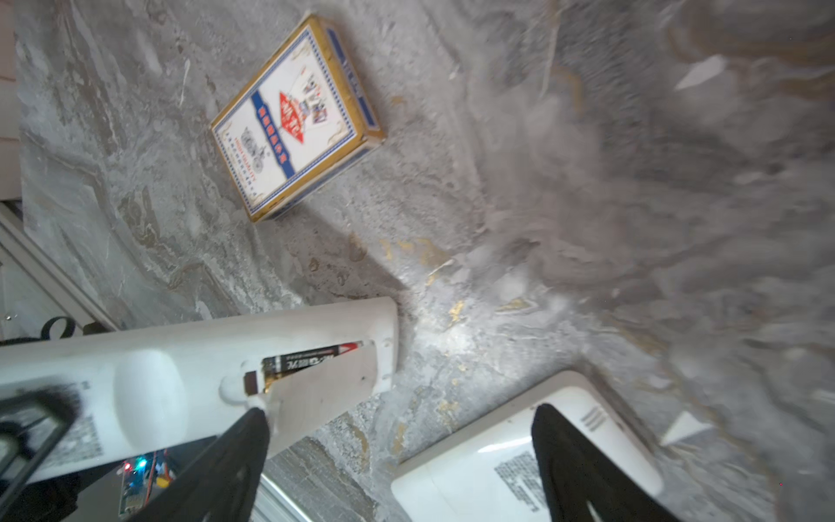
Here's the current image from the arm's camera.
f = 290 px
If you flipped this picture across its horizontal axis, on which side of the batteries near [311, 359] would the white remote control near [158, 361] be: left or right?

left

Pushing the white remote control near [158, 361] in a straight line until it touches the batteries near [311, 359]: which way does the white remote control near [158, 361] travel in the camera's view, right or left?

right

